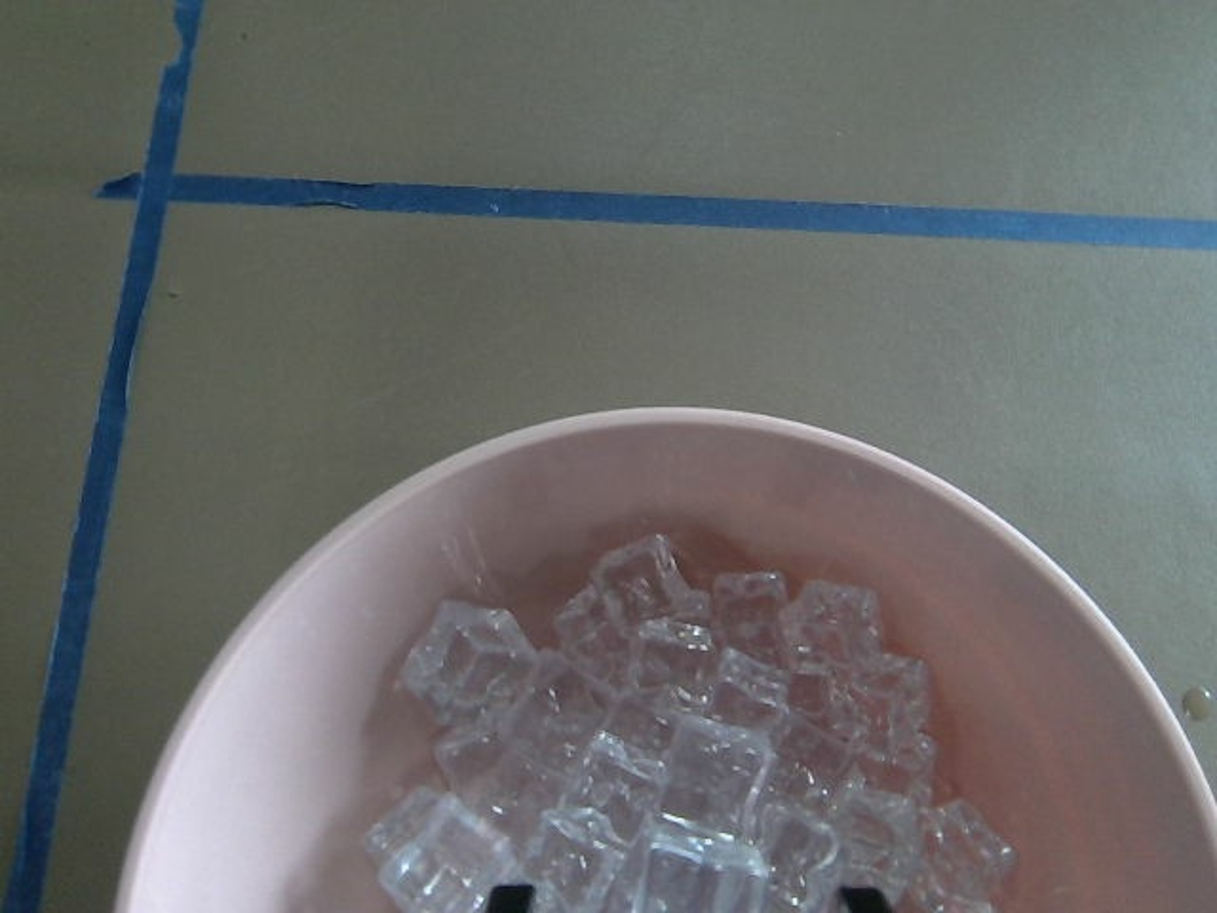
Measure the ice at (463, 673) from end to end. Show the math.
Real size ≈ 3.1 cm
Edge pixels: (436, 716), (503, 611)
Apparent size = √((503 - 436)² + (716 - 611)²) = 125 px
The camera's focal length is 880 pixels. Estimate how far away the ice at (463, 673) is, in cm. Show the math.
Distance = focal length · real size / apparent size = 880 · 3.1 / 125 = 21.8 cm
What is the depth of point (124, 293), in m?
0.285
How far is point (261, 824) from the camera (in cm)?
19.0
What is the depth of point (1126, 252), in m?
0.285
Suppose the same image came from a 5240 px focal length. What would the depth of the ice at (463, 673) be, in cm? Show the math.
Distance = focal length · real size / apparent size = 5240 · 3.1 / 125 = 130.0 cm
